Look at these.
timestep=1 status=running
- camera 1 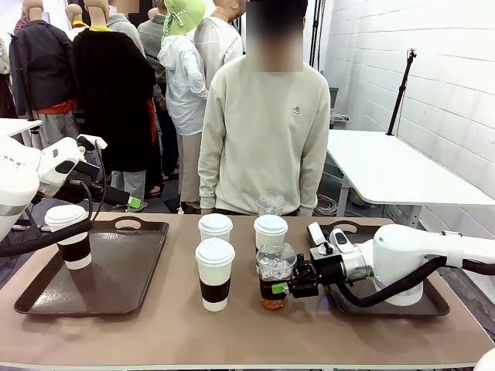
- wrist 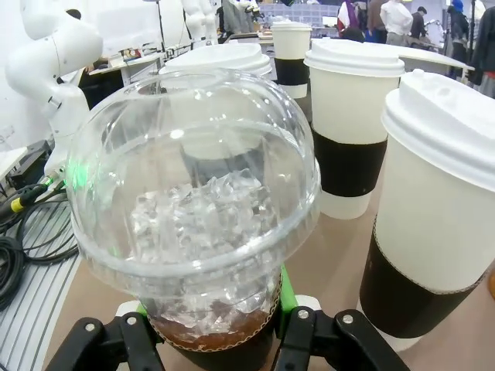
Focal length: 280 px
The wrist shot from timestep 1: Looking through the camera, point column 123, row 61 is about 184.8 centimetres away.
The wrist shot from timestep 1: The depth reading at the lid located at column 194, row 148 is 7.8 centimetres.
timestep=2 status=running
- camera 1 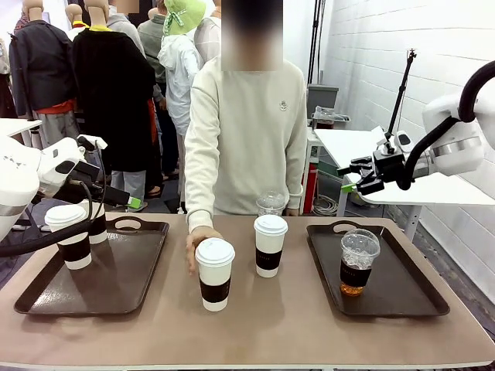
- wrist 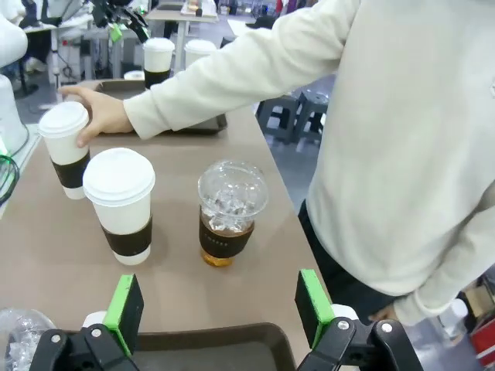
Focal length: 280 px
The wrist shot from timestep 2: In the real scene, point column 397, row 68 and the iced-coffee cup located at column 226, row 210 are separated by 29.1 centimetres, point to point.
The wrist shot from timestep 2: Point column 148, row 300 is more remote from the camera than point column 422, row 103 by 6.6 centimetres.
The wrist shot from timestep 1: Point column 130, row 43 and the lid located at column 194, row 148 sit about 227.8 centimetres from each other.
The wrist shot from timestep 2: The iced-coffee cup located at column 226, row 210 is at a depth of 32.6 centimetres.
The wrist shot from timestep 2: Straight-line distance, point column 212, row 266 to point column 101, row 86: 67.4 centimetres.
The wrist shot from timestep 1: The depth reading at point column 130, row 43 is 183.3 centimetres.
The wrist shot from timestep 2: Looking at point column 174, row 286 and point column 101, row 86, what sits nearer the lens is point column 174, row 286.
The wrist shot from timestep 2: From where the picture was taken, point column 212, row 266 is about 42.8 centimetres away.
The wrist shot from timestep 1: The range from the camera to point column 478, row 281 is 10.3 centimetres.
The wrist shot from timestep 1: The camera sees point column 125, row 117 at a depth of 8.0 centimetres.
